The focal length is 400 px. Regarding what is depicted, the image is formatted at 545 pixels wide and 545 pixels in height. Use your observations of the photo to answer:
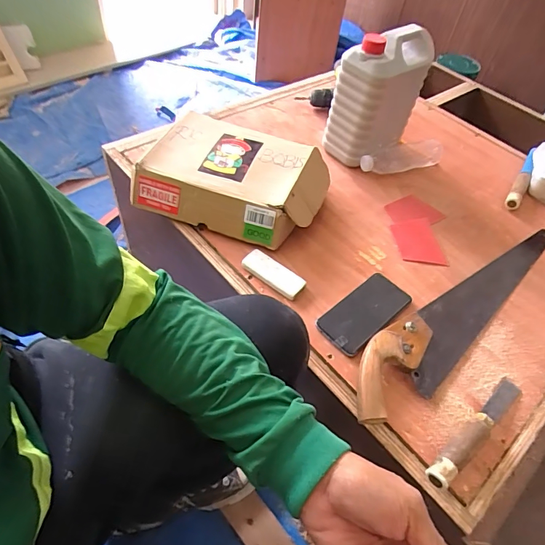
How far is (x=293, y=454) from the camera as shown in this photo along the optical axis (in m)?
0.336

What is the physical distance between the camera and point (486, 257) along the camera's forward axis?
2.331 ft

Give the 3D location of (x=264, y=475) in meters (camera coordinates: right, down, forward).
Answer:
(-0.007, 0.175, 0.345)

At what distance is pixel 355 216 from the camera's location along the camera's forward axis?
2.466 feet

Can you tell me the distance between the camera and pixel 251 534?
2.280 ft

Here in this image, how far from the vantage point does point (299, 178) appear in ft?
2.196

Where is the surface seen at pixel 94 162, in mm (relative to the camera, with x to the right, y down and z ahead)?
(-555, -344, 1244)

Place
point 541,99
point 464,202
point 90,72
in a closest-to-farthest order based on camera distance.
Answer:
1. point 464,202
2. point 541,99
3. point 90,72

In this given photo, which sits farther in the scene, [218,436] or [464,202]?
[464,202]

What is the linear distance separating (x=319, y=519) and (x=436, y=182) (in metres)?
0.710

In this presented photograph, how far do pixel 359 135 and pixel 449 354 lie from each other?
44.8cm

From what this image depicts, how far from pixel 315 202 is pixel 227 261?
0.611 ft

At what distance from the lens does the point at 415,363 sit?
0.546m

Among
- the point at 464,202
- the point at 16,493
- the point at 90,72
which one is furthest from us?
the point at 90,72

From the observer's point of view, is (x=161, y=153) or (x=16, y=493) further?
(x=161, y=153)

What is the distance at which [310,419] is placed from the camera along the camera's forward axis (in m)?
0.357

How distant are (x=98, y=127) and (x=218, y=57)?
2.440 feet

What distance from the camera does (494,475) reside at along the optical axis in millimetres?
482

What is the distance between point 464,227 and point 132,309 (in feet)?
2.067

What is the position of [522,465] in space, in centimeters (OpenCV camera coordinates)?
(31.8, 24.6, 50.8)

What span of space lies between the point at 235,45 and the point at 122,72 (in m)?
0.562

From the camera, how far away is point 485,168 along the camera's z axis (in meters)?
0.876

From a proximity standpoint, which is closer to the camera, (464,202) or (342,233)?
(342,233)
